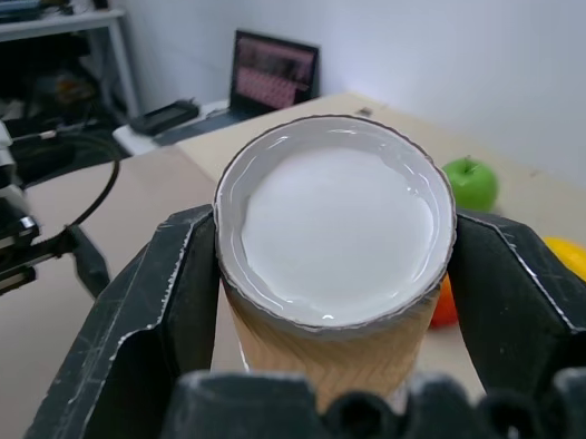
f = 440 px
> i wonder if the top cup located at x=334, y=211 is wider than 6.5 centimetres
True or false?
False.
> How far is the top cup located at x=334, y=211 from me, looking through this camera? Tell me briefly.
The distance from the camera to the top cup located at x=334, y=211 is 9.8 centimetres.
